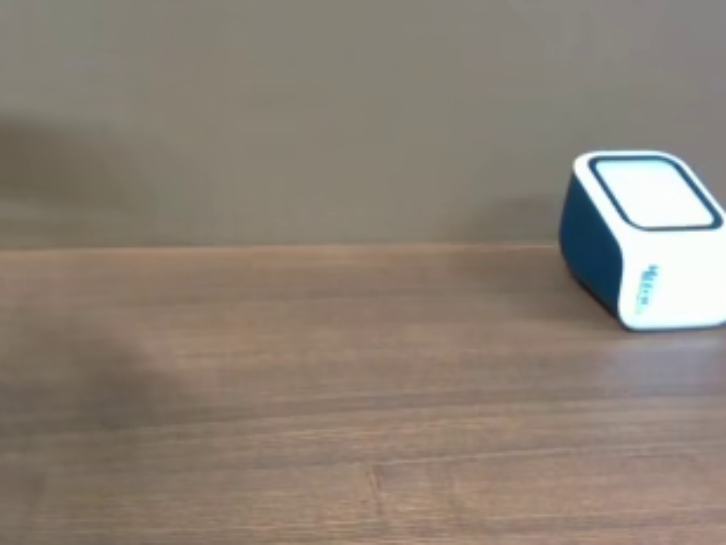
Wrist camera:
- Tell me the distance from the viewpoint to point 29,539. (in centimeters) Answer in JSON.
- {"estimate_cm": 32.1}
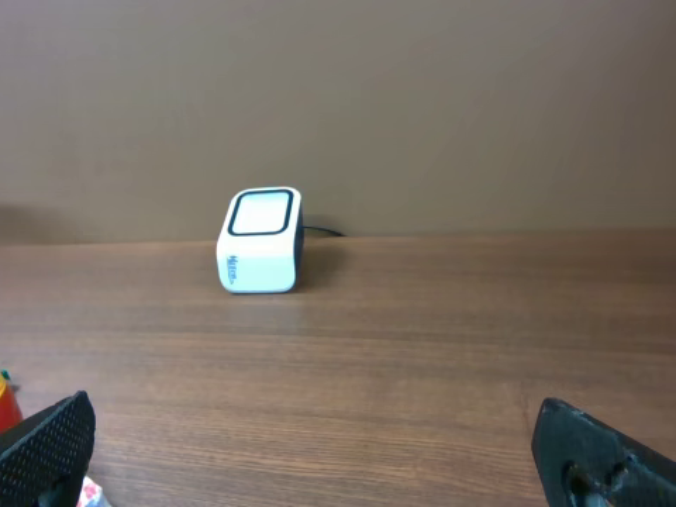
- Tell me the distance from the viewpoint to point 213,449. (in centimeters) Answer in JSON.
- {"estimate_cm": 32.3}
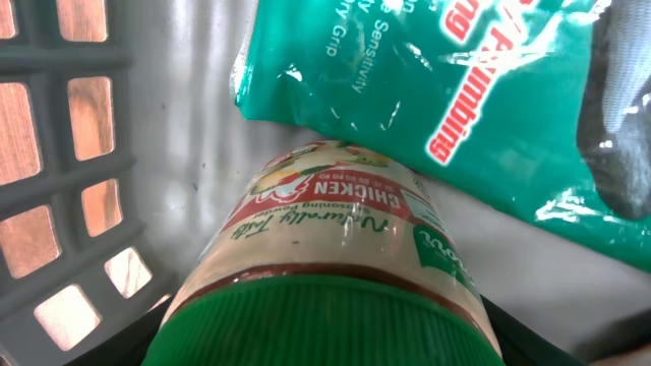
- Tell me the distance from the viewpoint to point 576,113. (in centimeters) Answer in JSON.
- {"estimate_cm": 8.4}
